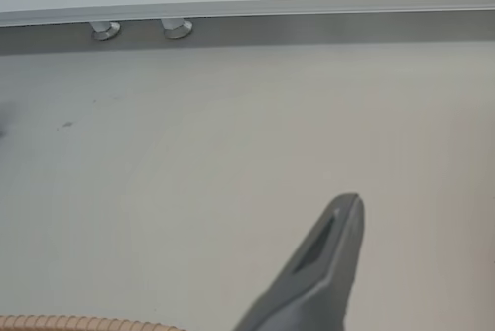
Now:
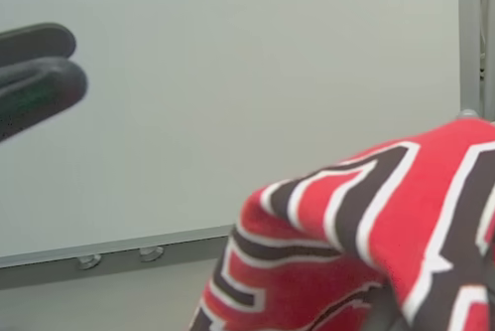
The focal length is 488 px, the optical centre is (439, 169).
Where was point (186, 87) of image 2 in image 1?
out of view
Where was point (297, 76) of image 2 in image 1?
out of view
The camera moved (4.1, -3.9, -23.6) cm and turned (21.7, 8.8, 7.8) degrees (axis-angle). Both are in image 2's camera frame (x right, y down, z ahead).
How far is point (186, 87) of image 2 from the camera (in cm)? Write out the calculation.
In image 1: out of view, so can't triangulate
Depth ~ 66.8 cm
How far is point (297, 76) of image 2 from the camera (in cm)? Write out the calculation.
In image 1: out of view, so can't triangulate
Depth ~ 69.0 cm
